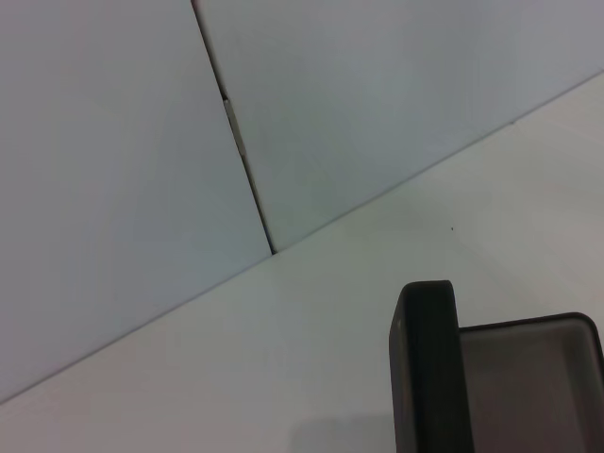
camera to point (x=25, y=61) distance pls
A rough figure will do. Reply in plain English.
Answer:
It's roughly 0.28 m from the lens.
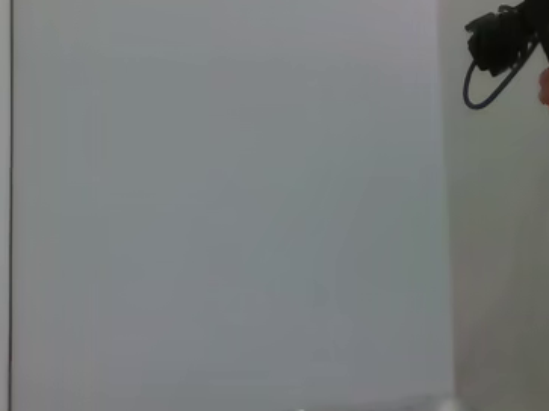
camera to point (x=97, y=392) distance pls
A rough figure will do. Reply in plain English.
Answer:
It's roughly 0.77 m from the lens.
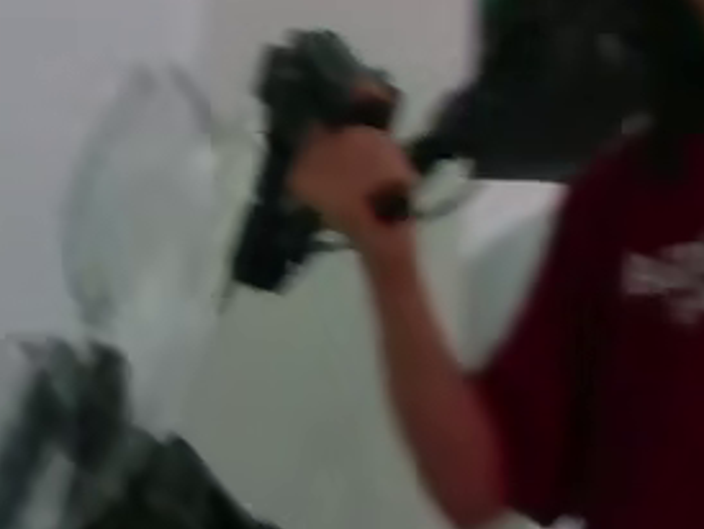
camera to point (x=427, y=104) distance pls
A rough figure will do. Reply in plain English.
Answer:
It's roughly 1.73 m from the lens.
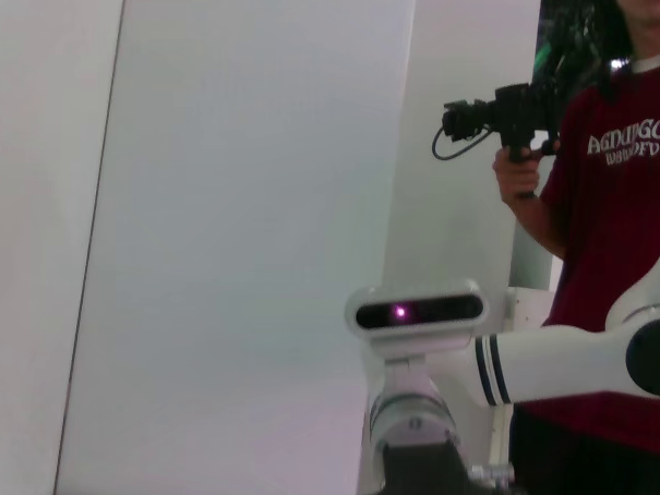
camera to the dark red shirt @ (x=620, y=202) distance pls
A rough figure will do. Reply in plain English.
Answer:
It's roughly 1.05 m from the lens.
